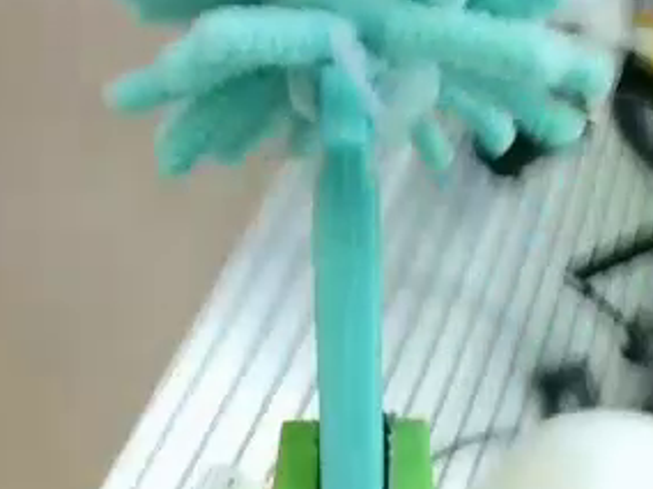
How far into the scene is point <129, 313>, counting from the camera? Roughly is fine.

The depth is 479 mm.

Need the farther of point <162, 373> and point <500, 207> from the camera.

It would be point <500, 207>.

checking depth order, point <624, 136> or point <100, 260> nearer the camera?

The nearer one is point <100, 260>.

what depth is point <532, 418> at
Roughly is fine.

Close to 802 mm.

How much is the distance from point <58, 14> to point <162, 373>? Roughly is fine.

242 mm or so.

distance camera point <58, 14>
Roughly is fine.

512 mm, roughly.

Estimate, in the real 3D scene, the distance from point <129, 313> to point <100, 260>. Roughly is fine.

Looks like 36 mm.

